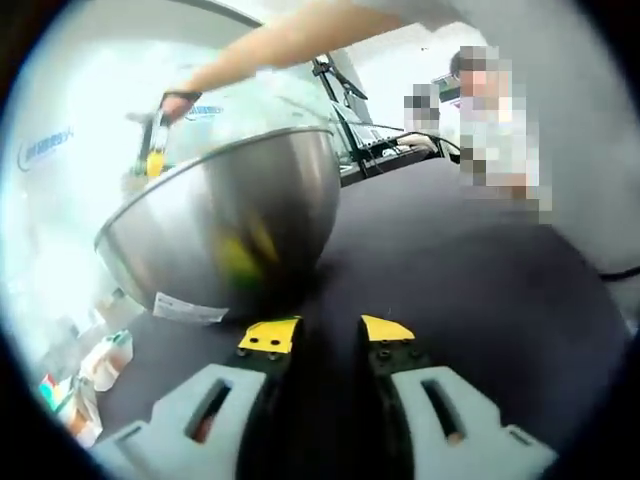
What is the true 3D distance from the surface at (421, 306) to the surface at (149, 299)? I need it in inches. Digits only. 7
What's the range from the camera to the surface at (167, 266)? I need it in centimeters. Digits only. 9
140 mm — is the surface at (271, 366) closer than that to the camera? yes
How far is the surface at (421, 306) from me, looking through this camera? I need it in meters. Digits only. 0.13
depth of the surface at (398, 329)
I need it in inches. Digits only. 4
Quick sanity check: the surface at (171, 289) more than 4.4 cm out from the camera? yes
